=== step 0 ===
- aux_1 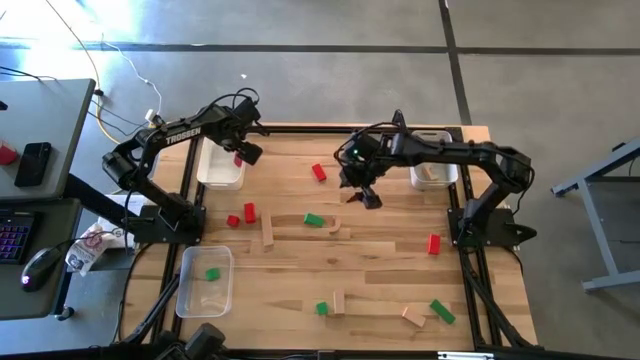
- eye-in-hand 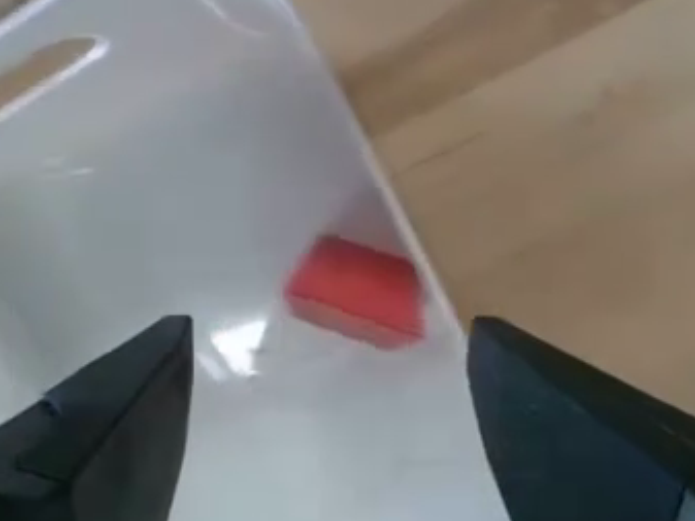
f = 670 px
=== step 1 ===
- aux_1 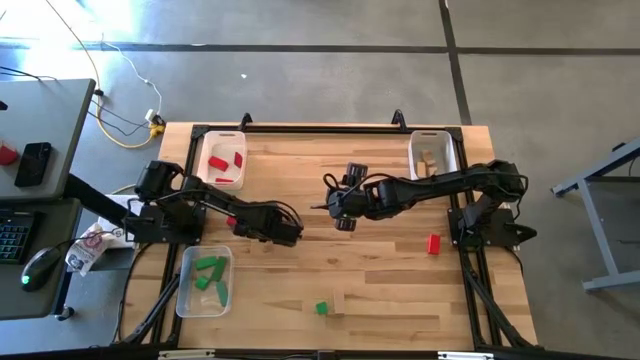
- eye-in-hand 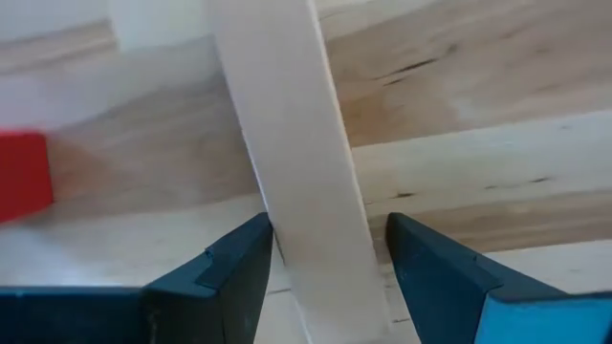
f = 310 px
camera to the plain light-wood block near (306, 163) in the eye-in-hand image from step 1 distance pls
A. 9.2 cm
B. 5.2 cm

A. 9.2 cm

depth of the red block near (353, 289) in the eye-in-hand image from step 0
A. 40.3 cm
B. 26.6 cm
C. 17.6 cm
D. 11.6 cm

C. 17.6 cm

